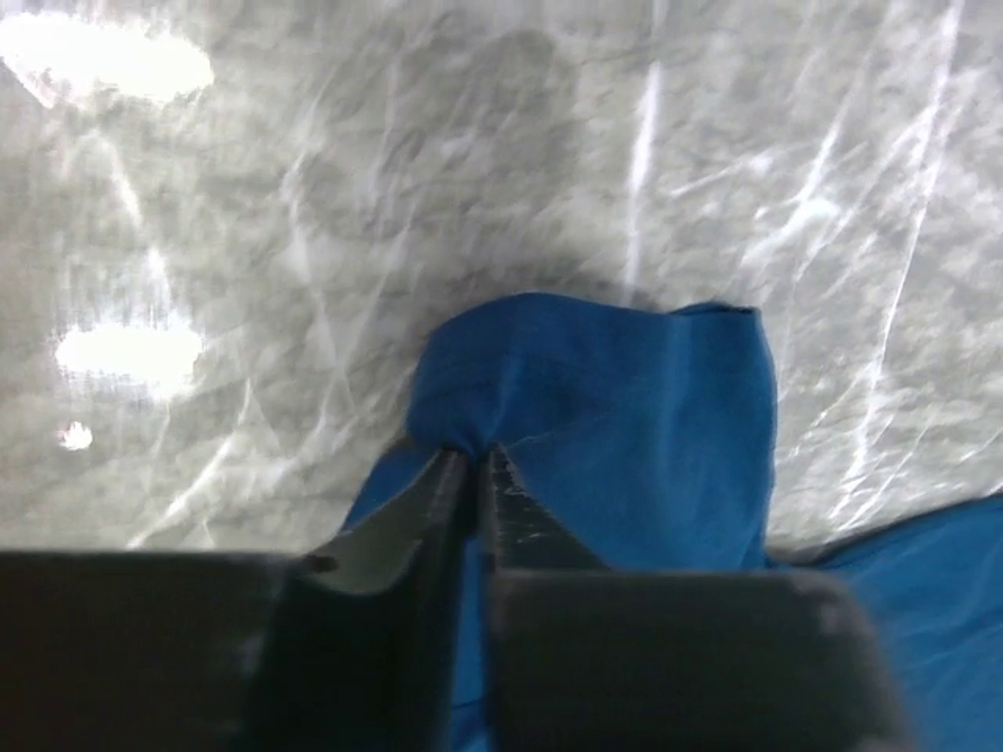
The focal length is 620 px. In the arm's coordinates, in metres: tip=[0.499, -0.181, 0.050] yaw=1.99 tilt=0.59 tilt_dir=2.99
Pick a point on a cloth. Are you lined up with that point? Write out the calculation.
Cloth: pixel (632, 419)
Spot straight below the gripper: (461, 431)
Error right in the picture ≈ 0.053 m
Error up in the picture ≈ -0.006 m
Picture right, in the arm's axes = (cos(yaw), sin(yaw)) = (cos(1.99), sin(1.99)) = (-0.407, 0.913)
Picture up, in the arm's axes = (-sin(yaw), cos(yaw)) = (-0.913, -0.407)
Move = error right · picture right + error up · picture up = 0.053 · (-0.407, 0.913) + (-0.006) · (-0.913, -0.407) = (-0.016, 0.051) m
Goal = tip + move = (0.499, -0.181) + (-0.016, 0.051) = (0.483, -0.130) m
Length of the move = √((-0.016)² + 0.051²) = 0.053 m
Lined up (within 0.02 m)? 0.053 ≥ 0.02, so no
